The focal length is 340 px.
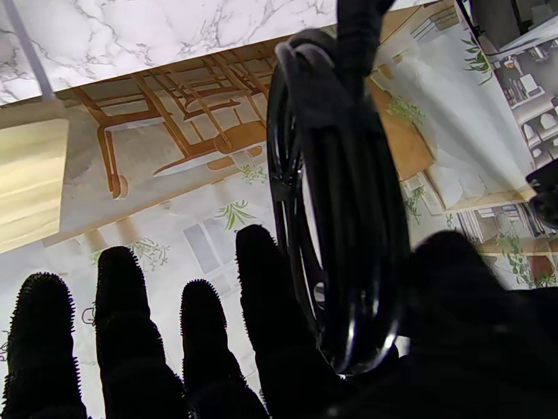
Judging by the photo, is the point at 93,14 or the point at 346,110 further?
the point at 93,14

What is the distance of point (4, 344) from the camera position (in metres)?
0.464

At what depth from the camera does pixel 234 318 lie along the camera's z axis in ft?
2.084

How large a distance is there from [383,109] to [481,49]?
0.449 m

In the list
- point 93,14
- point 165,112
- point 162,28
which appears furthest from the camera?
point 165,112

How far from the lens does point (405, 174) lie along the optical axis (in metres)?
1.019

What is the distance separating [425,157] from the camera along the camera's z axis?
1.079 meters

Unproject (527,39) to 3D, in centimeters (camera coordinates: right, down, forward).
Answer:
(137.9, -95.1, 210.3)

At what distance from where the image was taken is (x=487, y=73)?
47.97 inches

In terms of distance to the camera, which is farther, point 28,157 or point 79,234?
point 79,234

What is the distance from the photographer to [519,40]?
206.3cm

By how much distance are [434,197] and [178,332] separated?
841mm

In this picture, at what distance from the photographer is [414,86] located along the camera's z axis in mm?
1209

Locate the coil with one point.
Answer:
(340, 204)

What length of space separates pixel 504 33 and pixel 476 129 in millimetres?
1293

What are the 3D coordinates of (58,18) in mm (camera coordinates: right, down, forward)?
(-211, -183, 300)

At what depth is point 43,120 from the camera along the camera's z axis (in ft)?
0.365

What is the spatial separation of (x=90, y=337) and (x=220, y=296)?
0.234 m
